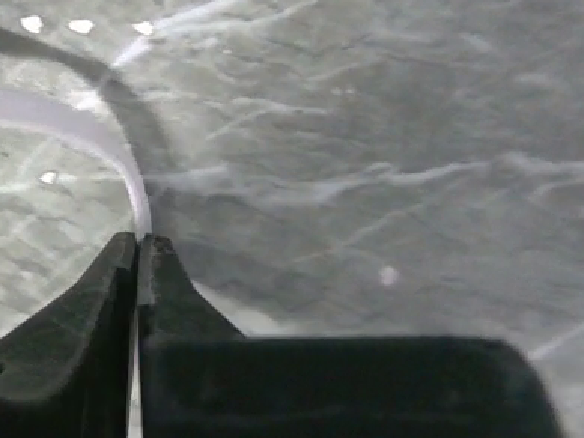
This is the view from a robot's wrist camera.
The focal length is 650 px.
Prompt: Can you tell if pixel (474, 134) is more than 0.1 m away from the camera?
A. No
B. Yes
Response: B

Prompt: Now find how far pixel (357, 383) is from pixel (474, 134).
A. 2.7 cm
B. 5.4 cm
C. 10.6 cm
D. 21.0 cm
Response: C

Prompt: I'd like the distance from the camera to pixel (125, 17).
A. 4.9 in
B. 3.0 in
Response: A

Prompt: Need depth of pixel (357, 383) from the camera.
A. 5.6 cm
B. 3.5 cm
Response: B

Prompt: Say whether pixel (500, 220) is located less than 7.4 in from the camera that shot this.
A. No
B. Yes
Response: B

